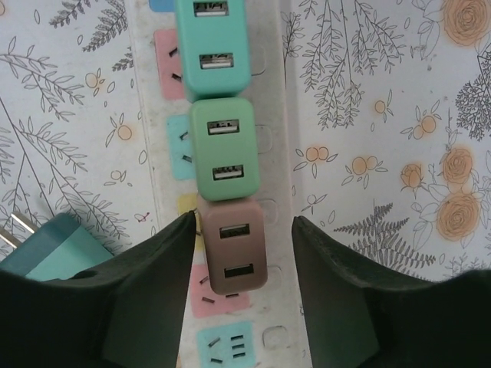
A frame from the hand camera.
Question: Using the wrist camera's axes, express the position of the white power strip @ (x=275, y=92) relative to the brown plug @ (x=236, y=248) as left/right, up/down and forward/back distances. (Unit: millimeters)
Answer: right by 19, up by 77, forward by 38

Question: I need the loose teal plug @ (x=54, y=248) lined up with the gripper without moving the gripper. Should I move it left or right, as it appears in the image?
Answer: right

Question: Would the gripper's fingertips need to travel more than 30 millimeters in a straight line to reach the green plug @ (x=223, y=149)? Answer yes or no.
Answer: yes

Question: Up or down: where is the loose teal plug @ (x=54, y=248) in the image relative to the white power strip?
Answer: down

